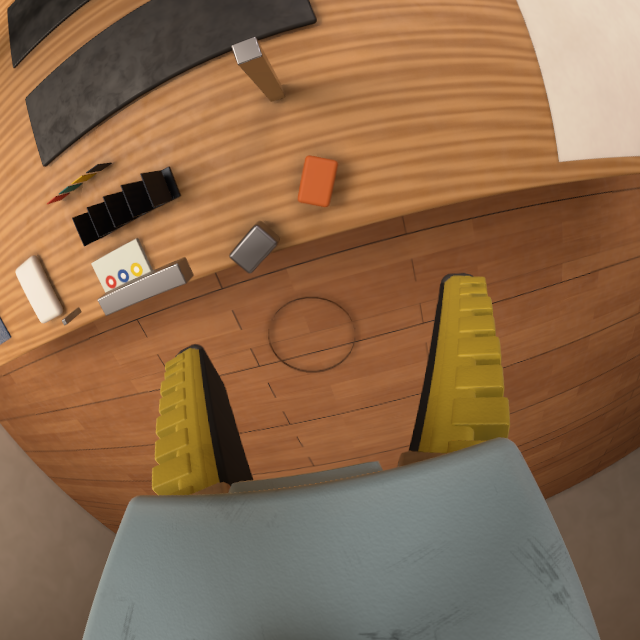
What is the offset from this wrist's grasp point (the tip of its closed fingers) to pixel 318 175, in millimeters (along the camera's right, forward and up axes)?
(-4, 383, 263)

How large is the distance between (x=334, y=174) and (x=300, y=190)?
67mm

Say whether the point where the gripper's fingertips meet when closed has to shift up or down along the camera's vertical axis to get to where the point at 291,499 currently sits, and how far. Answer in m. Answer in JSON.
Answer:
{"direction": "down", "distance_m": 0.022}

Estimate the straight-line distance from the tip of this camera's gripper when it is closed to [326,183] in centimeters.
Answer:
46.4

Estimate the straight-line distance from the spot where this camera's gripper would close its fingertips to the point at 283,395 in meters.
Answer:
1.735

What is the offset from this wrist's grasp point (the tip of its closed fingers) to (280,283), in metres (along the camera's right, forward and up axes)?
(-0.187, 1.338, 0.179)

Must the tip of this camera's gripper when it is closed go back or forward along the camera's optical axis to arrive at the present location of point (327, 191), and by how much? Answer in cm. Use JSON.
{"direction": "forward", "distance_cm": 39.7}

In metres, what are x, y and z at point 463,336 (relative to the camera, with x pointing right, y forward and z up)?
(0.042, 0.087, -0.005)

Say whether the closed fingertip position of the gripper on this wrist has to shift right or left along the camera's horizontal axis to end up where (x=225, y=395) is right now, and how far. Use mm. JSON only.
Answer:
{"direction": "left", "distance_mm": 44}

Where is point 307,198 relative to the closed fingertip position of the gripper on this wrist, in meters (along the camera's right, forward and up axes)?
(-0.024, 0.403, 0.226)

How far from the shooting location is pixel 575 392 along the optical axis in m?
1.878

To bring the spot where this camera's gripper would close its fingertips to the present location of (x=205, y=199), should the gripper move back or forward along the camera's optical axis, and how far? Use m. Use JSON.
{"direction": "forward", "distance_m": 0.446}

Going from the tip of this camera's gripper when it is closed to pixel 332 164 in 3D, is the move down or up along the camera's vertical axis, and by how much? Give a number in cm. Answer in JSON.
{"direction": "up", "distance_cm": 28.1}

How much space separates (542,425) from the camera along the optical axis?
6.666ft

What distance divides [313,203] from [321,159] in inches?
3.23

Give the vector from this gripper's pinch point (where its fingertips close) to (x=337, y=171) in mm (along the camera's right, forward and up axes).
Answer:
(32, 425, 292)

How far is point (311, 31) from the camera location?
425mm

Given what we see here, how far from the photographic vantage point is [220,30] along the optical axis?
0.403 m

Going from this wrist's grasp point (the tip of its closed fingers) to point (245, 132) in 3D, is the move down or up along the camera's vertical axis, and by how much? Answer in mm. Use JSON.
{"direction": "up", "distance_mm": 366}

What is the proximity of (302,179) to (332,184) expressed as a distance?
0.054 metres
